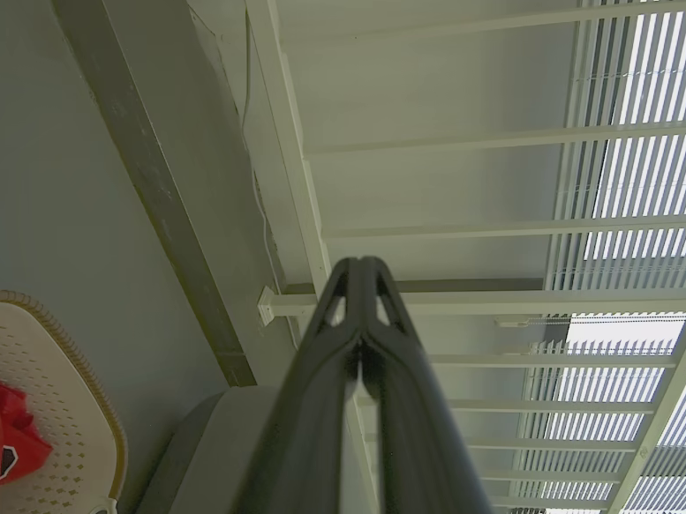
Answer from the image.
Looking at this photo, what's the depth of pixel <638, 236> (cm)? 93.3 centimetres.
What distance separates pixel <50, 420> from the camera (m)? 0.459 metres.
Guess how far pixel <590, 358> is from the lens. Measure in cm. 109.2 centimetres.
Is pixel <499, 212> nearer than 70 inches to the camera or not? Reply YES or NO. YES.
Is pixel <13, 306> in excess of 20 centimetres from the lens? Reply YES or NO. YES.
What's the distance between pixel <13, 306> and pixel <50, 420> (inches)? 6.9 inches.
